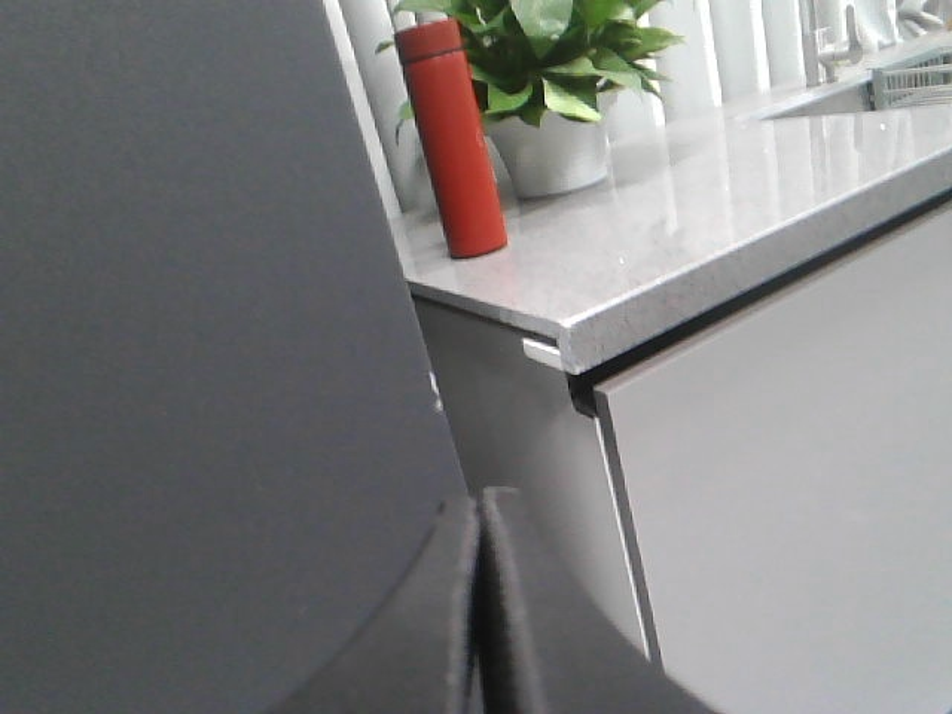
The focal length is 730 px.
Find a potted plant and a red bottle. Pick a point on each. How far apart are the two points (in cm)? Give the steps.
Potted plant: pixel (543, 82), depth ~ 93.2 cm
Red bottle: pixel (449, 134), depth ~ 81.0 cm
Difference across the image ~ 15.2 cm
Depth difference = 93.2 - 81.0 = 12.2 cm
Distance = sqrt(difference across the image**2 + depth difference**2) = sqrt(15.2**2 + 12.2**2) = 19.5 cm
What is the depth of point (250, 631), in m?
0.422
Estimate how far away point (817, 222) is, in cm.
70.7
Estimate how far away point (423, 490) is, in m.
0.477
